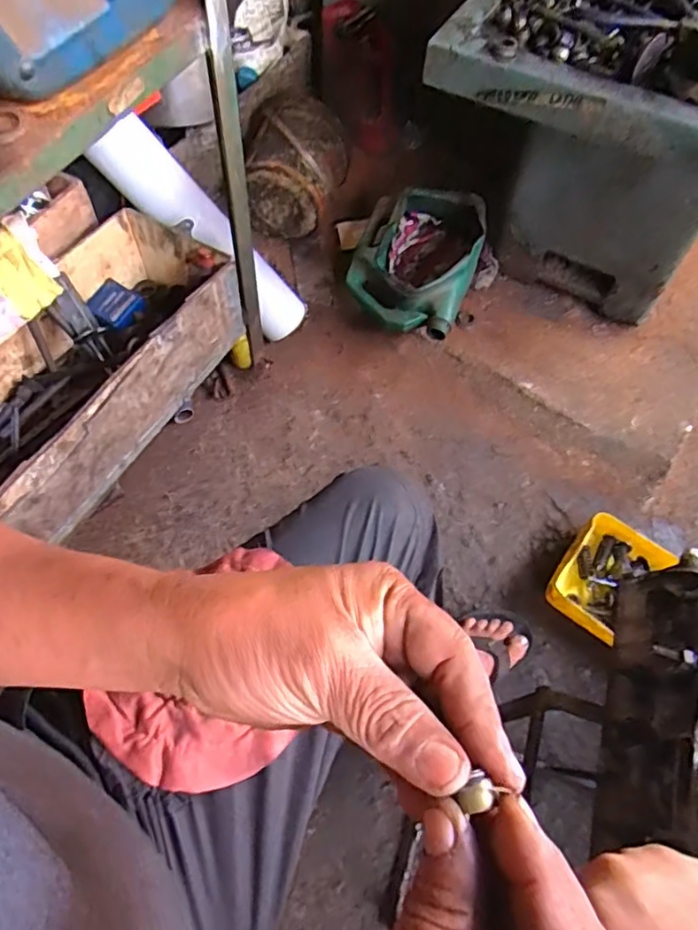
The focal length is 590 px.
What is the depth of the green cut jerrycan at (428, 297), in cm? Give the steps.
Edges: (441, 190), (390, 330)
Real size: about 28.4 cm
Size in the image = sqrt((441 - 390)^2 + (330 - 190)^2) = 149 px
Distance from the camera = focal length * real size / size in the image = 590 * 28.4 / 149 = 112.5 cm
